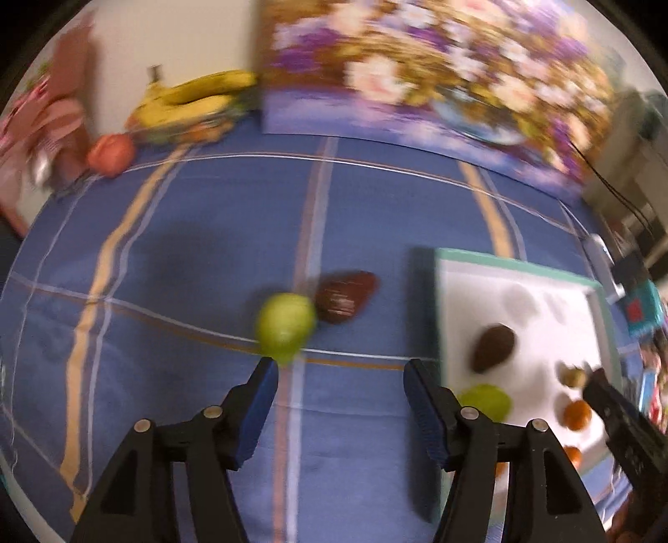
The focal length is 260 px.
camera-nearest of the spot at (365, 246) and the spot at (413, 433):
the spot at (413, 433)
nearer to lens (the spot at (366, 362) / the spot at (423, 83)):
the spot at (366, 362)
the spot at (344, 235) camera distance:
231 millimeters
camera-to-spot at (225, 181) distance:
255 millimeters
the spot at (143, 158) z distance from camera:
284 millimeters
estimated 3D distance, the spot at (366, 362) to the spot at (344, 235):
115 millimeters
